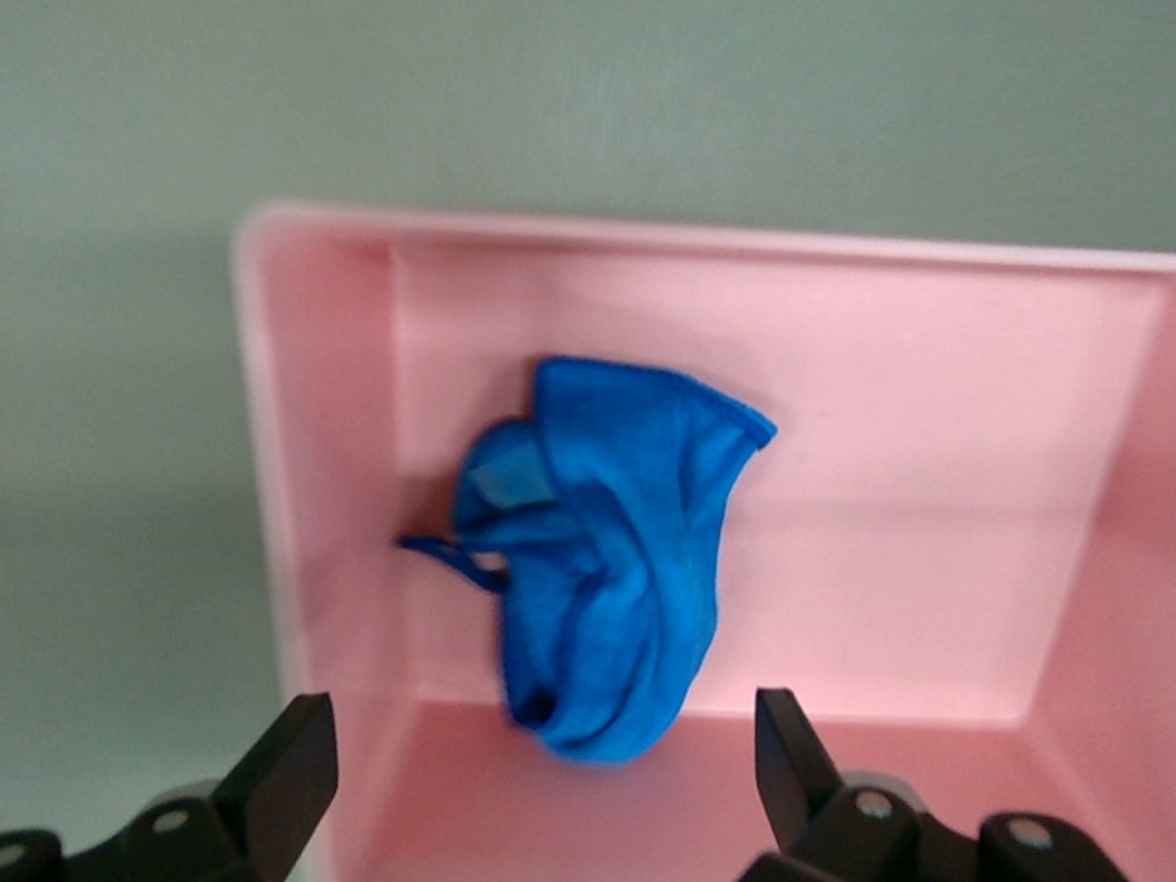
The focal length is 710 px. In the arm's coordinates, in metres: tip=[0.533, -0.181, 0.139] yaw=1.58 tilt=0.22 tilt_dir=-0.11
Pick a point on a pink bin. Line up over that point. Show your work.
Pink bin: at (949, 565)
Going straight down, the gripper lands at: (568, 496)
Offset right in the image ≈ 0.167 m
Offset up in the image ≈ -0.046 m
Image right, in the arm's axes = (cos(yaw), sin(yaw)) = (cos(1.58), sin(1.58)) = (-0.009, 1.000)
Image up, in the arm's axes = (-sin(yaw), cos(yaw)) = (-1.000, -0.009)
Move = offset right × image right + offset up × image up = 0.167 × (-0.009, 1.000) + (-0.046) × (-1.000, -0.009) = (0.044, 0.167) m
Goal = tip + move = (0.533, -0.181) + (0.044, 0.167) = (0.577, -0.014) m
Length of the move = √(0.044² + 0.167²) = 0.173 m
Already lined up (within 0.02 m)? 0.173 ≥ 0.02, so no
